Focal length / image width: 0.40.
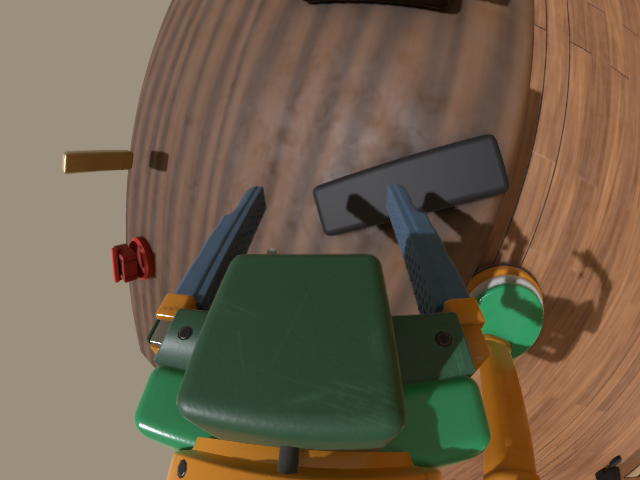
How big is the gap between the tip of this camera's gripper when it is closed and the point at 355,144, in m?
0.11

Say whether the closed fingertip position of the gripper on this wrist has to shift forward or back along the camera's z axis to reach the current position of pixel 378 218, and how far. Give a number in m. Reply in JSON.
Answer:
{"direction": "forward", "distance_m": 0.069}

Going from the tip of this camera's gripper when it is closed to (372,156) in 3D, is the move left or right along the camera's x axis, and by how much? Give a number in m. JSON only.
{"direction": "right", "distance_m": 0.049}

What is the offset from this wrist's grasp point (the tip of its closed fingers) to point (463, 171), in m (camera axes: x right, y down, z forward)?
(0.120, -0.030, 0.026)

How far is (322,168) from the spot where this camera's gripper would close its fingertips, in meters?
0.12

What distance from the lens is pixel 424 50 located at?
196 millimetres

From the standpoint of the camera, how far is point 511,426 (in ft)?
1.29

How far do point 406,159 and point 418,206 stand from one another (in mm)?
43

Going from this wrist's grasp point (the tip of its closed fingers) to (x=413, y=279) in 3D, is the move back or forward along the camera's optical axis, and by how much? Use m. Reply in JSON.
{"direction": "back", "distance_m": 0.062}

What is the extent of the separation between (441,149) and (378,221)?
89 millimetres

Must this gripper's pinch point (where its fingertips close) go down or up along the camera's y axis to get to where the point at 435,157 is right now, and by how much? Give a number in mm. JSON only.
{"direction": "up", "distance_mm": 43}

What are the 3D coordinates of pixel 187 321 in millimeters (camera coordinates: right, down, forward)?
(-37, 23, 63)

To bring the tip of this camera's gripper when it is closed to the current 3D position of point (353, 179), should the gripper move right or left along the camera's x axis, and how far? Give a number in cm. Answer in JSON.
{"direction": "right", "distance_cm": 2.8}

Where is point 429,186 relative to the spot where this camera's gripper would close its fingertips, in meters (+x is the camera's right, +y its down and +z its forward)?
(0.092, -0.018, 0.042)

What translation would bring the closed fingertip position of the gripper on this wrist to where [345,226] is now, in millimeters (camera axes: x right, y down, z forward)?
(21, 16, 85)

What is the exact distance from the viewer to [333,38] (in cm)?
23.2

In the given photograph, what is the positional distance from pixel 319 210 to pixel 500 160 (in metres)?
0.18

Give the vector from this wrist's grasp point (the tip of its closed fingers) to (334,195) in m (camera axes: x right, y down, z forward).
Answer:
(0.011, -0.015, 0.083)

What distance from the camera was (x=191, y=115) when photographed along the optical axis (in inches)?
13.67

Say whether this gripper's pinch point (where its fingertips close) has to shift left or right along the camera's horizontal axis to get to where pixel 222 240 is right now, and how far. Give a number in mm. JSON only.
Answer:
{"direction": "left", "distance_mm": 48}
